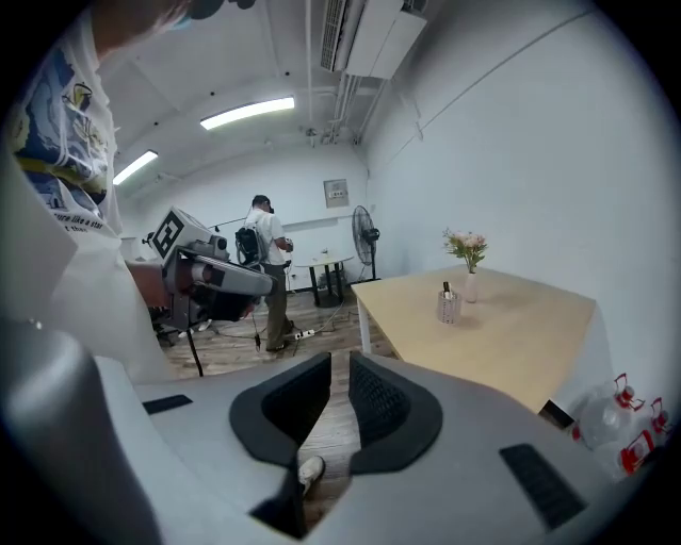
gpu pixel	Not in view
